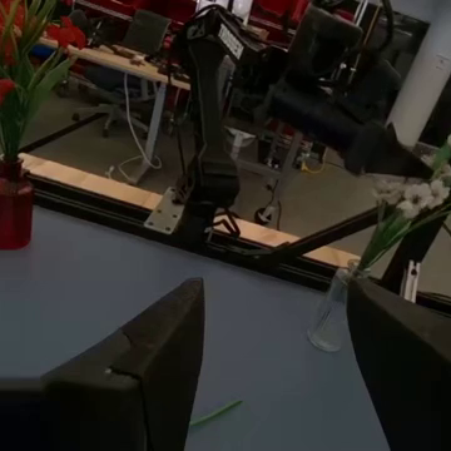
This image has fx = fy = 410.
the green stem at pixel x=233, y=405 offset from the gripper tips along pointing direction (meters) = 0.260
